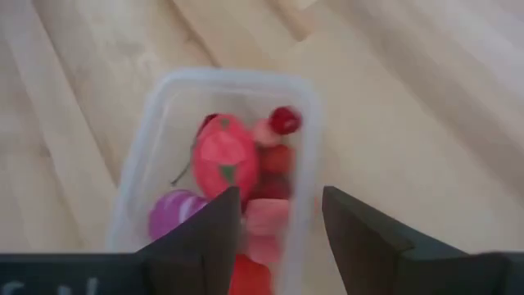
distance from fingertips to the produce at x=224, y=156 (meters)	0.070
